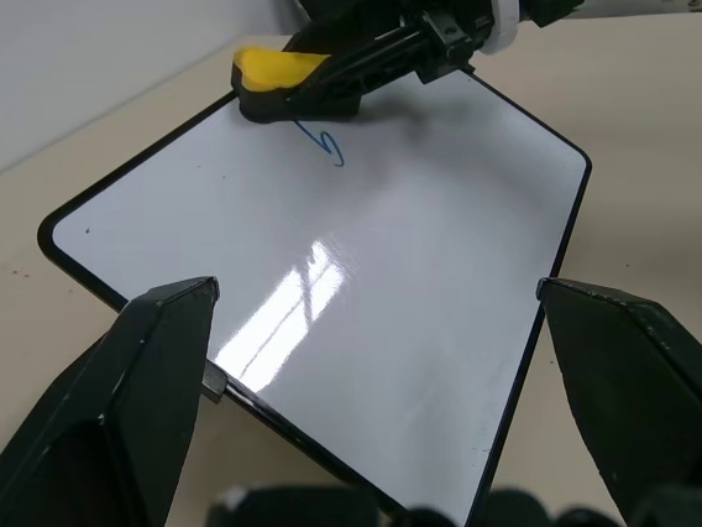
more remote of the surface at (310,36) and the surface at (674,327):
the surface at (310,36)
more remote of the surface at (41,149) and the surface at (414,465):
the surface at (41,149)
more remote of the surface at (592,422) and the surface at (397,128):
the surface at (397,128)
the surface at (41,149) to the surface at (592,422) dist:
67.9cm
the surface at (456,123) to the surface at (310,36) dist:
10.8cm
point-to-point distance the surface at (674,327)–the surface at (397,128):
22.8cm
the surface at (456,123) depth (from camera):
30.8cm
